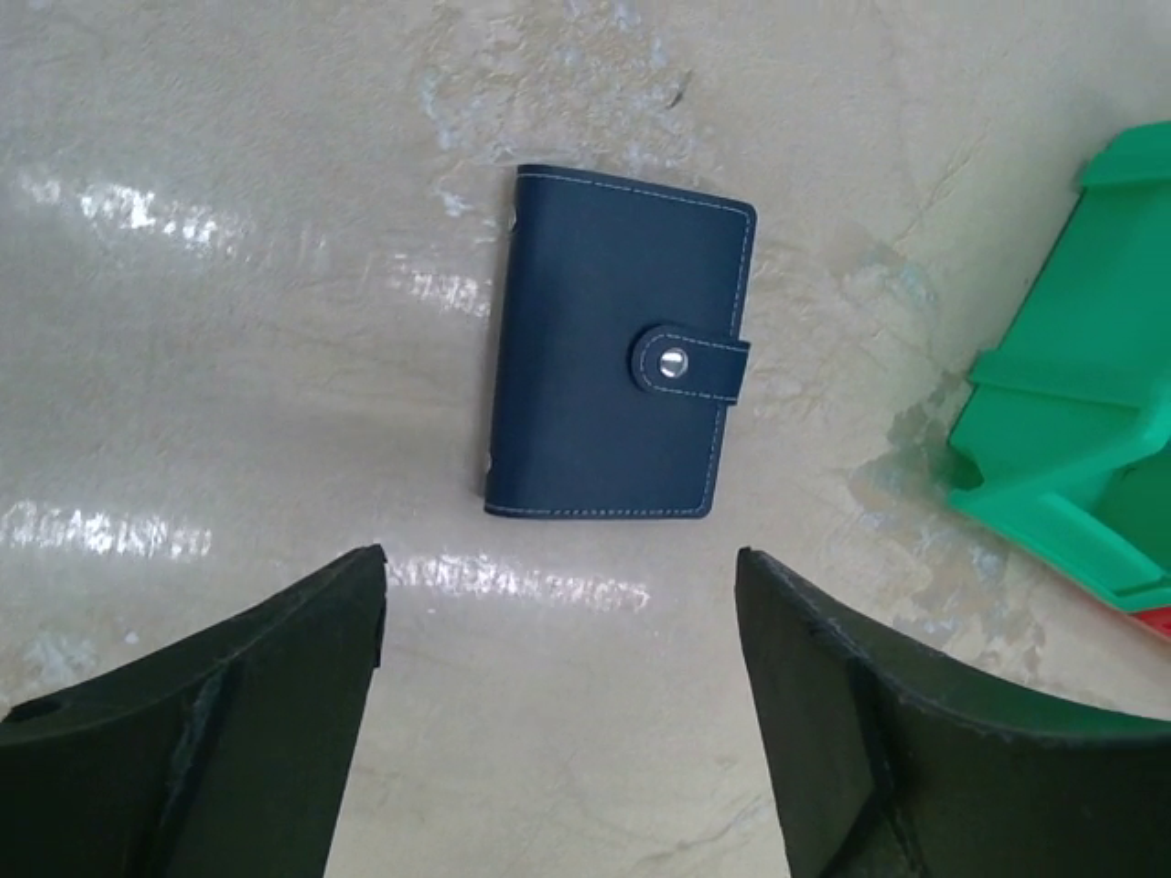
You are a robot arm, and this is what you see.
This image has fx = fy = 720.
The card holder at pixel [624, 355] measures 7.9 centimeters across.
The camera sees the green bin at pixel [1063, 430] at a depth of 24.1 centimeters.
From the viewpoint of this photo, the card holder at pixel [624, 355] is 21.7 centimeters away.
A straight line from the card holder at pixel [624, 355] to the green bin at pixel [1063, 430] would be 15.5 centimeters long.
